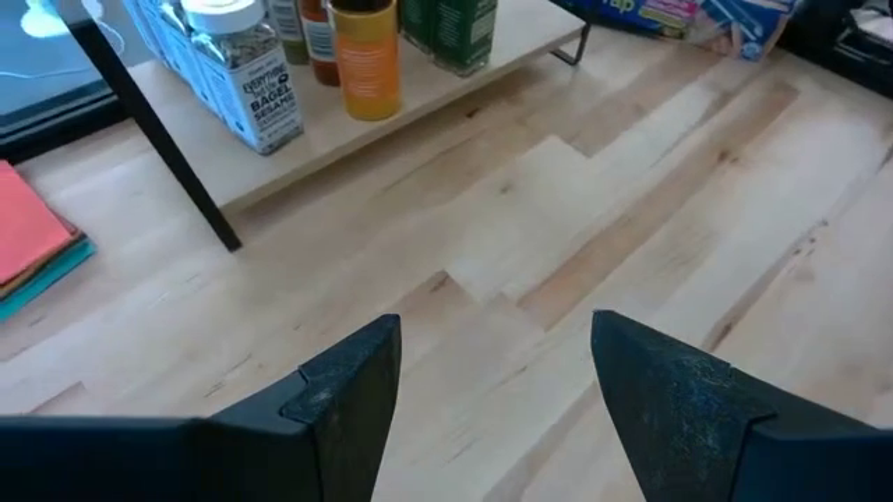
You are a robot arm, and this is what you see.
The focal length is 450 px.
**Question:** Does shifting the gripper rightward move it toward the green-lidded jar located at (293, 36)? (Y/N)
**Answer:** N

**Question:** Would the small jar located at (243, 63) require a move to the left to line up with the stationary gripper? (Y/N)
**Answer:** N

